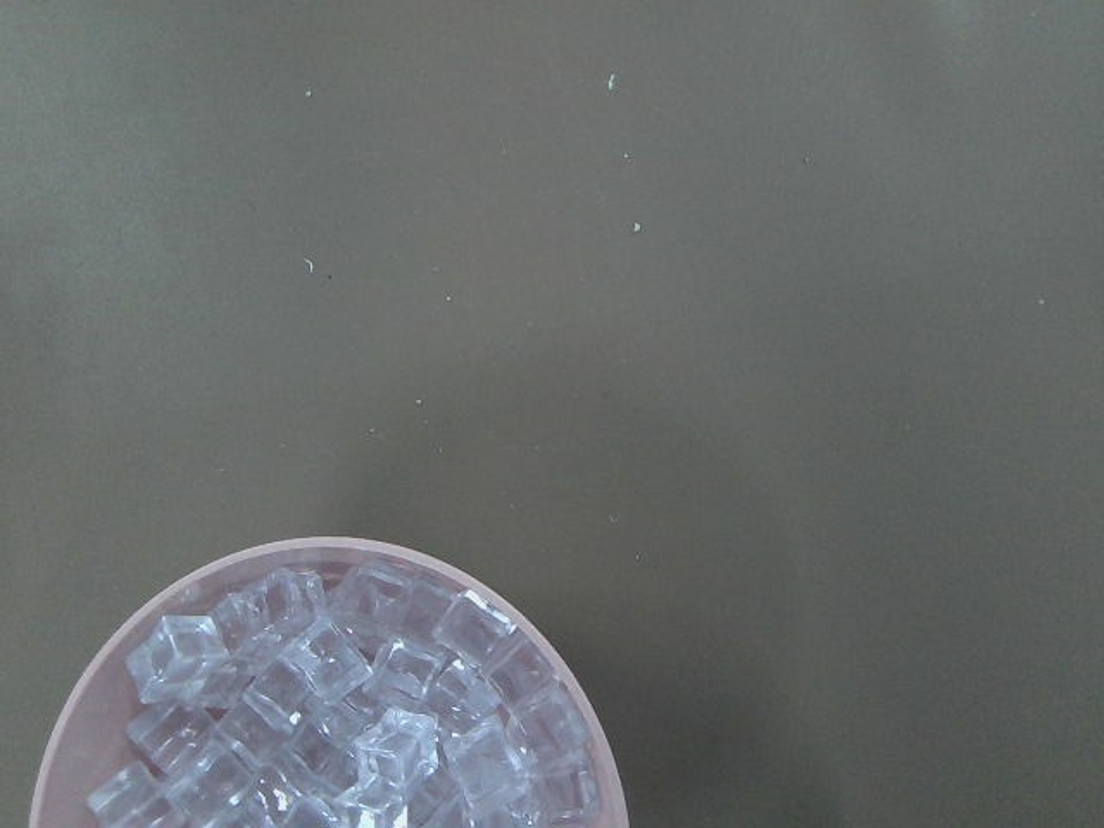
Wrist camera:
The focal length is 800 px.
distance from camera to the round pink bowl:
27.9 centimetres.
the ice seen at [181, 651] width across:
3.5 centimetres.
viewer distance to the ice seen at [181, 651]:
28.1 centimetres.
